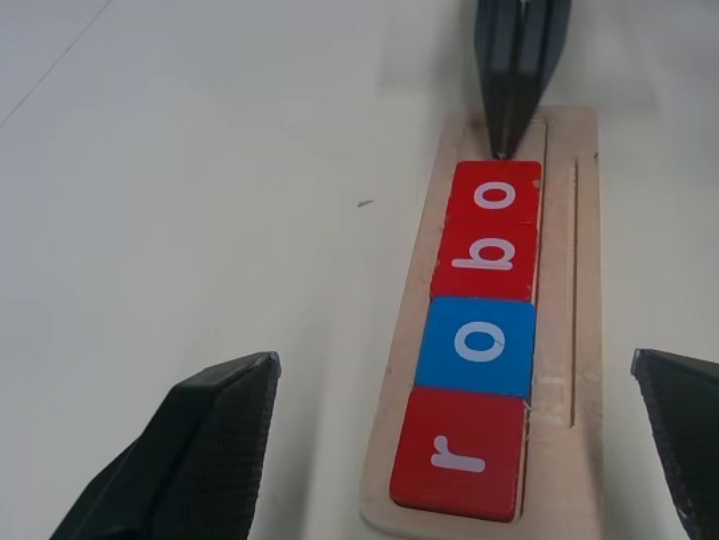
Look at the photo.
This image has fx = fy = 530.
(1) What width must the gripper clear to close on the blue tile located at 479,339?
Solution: I'd estimate 1.1 inches.
